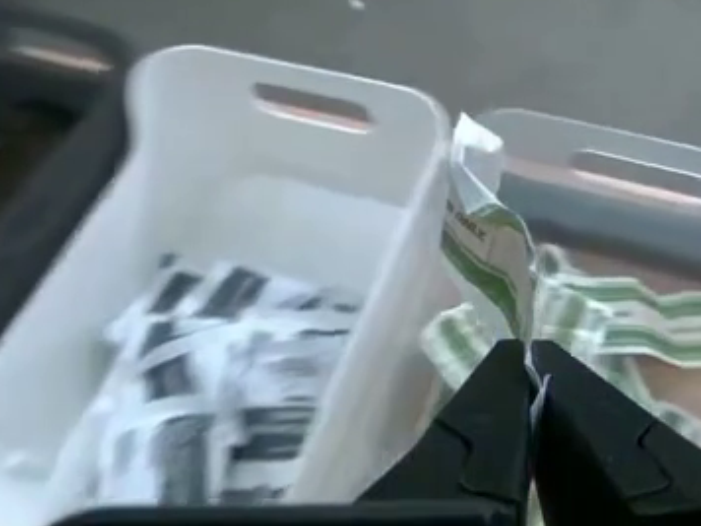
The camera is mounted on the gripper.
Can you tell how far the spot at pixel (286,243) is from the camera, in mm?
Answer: Looks like 315 millimeters.
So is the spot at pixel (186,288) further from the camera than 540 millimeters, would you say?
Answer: no
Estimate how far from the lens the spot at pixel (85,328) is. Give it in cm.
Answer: Roughly 28.9 centimeters from the viewpoint.
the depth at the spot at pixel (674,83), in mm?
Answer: Somewhere near 1330 millimeters.
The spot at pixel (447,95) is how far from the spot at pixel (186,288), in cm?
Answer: Best guess: 125.1 centimeters.
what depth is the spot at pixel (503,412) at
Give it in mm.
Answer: Roughly 75 millimeters.
